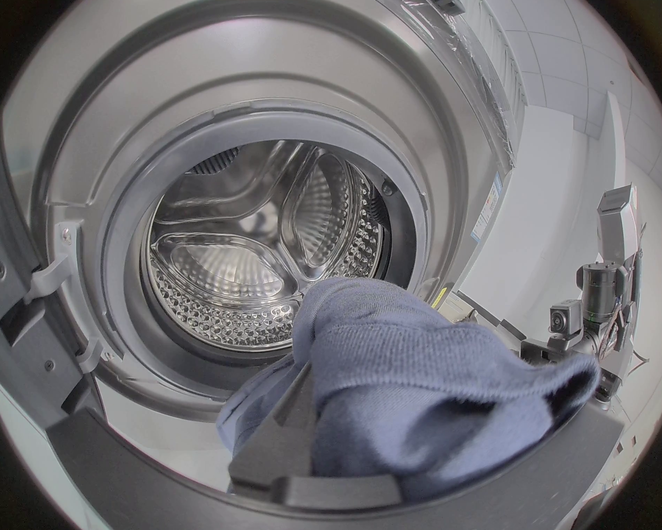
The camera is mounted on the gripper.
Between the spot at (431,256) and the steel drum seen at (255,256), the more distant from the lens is the steel drum seen at (255,256).
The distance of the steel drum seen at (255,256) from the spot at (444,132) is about 42cm.
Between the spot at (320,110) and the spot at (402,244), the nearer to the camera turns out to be the spot at (320,110).
